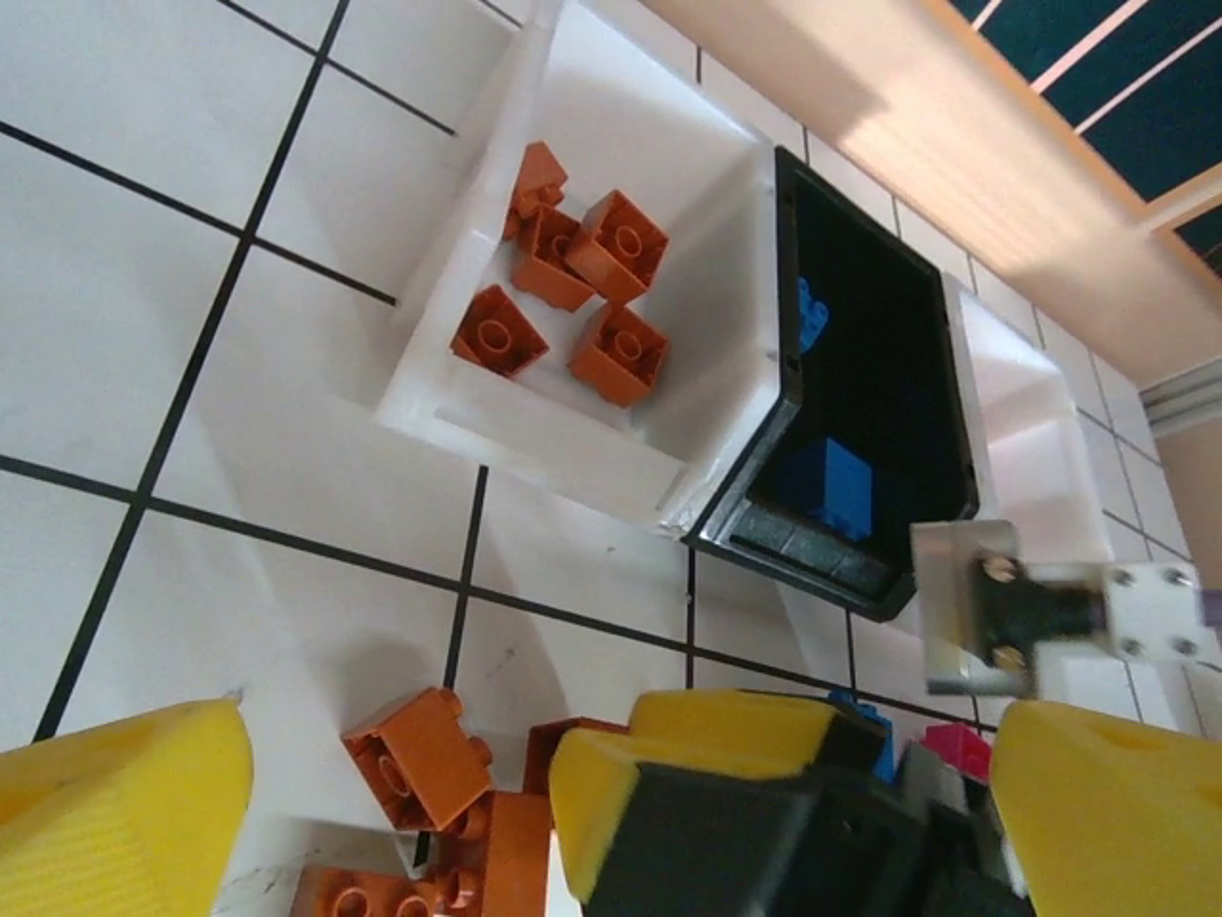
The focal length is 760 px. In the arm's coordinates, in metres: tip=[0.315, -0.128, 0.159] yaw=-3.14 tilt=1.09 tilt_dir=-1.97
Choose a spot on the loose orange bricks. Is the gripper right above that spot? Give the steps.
Loose orange bricks: at (411, 755)
Where the gripper would land: (280, 803)
Error right in the image ≈ 0.022 m
Error up in the image ≈ 0.012 m
Image right, in the arm's axes = (cos(yaw), sin(yaw)) = (cos(-3.14), sin(-3.14)) = (-1.000, -0.002)
Image up, in the arm's axes = (-sin(yaw), cos(yaw)) = (0.002, -1.000)
Move = error right * image right + error up * image up = 0.022 * (-1.000, -0.002) + 0.012 * (0.002, -1.000) = (-0.022, -0.012) m
Target = tip + move = (0.315, -0.128) + (-0.022, -0.012) = (0.293, -0.140) m
Distance to move = sqrt((-0.022)^2 + (-0.012)^2) = 0.025 m
Lined up (within 0.02 m)? 0.025 >= 0.02, so no
